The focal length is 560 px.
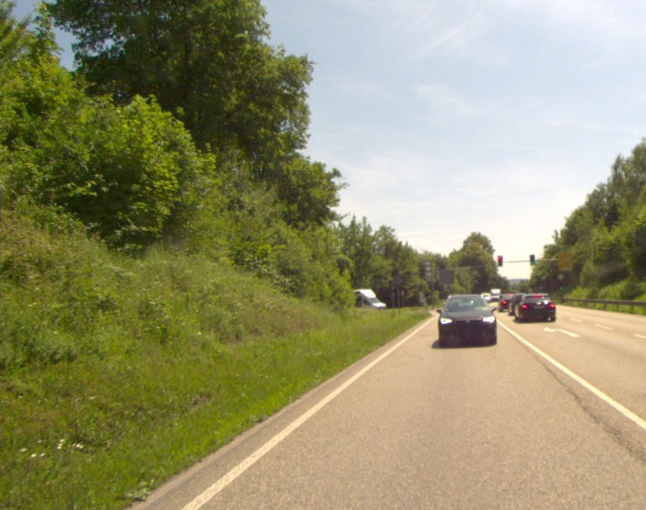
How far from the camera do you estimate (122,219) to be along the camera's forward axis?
12893 mm

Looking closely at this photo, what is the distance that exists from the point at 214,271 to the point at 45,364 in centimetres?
857

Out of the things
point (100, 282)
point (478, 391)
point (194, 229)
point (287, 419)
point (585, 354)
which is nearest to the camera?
point (287, 419)

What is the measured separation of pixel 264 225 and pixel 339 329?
499 centimetres

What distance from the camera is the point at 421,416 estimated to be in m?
7.32

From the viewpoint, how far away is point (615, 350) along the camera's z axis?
13.1 meters

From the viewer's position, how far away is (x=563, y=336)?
17667 millimetres

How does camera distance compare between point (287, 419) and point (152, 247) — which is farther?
point (152, 247)

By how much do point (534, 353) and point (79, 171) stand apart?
10.8 meters

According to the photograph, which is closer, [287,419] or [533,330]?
[287,419]

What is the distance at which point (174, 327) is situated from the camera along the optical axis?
1005 cm

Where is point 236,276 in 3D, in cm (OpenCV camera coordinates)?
(-224, 68, 1719)

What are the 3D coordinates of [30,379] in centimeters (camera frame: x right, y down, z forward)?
(-306, 141, 700)

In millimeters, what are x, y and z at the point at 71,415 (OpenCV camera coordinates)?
(-2599, 1783, 6783)

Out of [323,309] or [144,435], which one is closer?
[144,435]

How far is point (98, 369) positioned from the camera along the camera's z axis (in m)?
8.16

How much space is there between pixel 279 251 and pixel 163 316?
41.2ft

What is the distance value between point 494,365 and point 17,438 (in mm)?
8779

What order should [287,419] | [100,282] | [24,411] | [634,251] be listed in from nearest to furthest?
[24,411]
[287,419]
[100,282]
[634,251]

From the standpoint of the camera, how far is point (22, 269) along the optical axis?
8.78 metres

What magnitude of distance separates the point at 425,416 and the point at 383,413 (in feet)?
2.14

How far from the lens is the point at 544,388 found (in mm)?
8664

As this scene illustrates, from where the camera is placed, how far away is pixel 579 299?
5114 centimetres
